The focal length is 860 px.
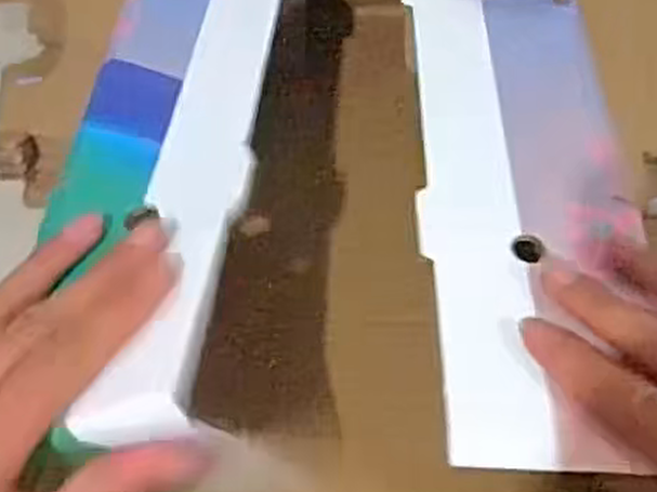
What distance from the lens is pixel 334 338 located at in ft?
1.394

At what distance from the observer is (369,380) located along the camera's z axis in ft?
1.360

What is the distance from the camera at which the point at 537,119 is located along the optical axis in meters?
0.399

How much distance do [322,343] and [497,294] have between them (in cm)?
11.9

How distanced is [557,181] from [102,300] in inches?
7.76

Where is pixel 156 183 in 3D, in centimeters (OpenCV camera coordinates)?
(-7.1, -2.6, 35.7)

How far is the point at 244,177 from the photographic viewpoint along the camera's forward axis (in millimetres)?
346

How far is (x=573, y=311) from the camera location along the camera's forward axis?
320mm

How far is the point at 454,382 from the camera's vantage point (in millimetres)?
305

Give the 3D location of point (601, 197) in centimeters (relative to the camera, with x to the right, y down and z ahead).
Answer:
(11.7, -2.1, 36.7)

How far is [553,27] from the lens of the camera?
0.440 meters

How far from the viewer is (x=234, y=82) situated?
0.391 metres

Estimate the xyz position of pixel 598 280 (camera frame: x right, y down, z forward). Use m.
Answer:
(0.104, 0.013, 0.331)

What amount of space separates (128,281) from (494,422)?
0.136 meters

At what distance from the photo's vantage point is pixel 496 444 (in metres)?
0.293
